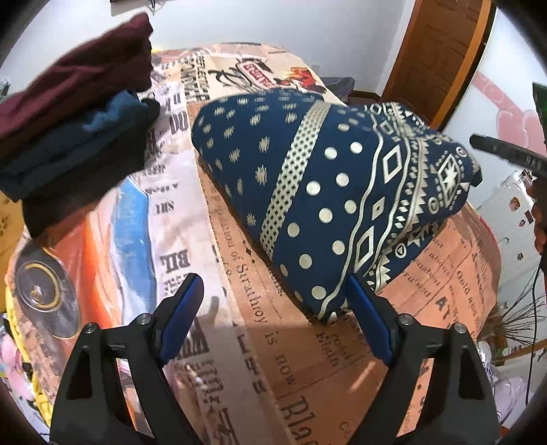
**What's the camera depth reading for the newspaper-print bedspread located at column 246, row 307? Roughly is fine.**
About 135 millimeters.

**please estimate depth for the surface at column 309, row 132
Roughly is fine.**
That's 129 millimeters.

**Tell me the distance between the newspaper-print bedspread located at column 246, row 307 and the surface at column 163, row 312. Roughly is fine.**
The distance is about 71 millimeters.

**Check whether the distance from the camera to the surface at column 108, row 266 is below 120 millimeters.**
No

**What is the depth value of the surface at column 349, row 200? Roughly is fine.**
Estimated at 114 millimeters.

